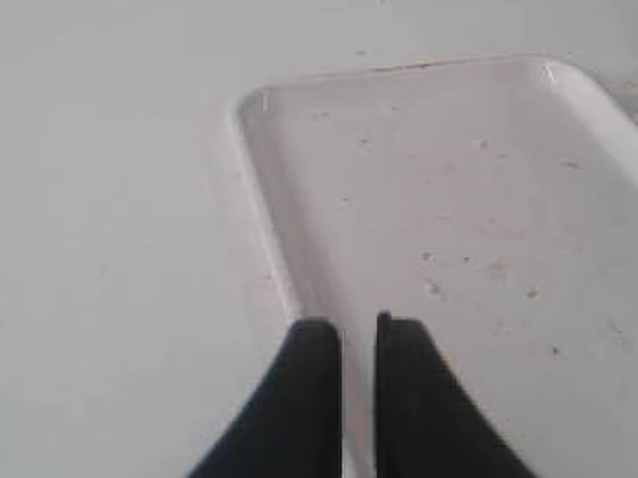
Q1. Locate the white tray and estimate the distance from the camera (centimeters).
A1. (311, 293), 40.0 cm

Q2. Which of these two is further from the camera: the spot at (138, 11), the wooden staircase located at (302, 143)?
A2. no wooden staircase in this image

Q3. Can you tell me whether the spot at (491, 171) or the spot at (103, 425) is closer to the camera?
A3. spot at (103, 425)

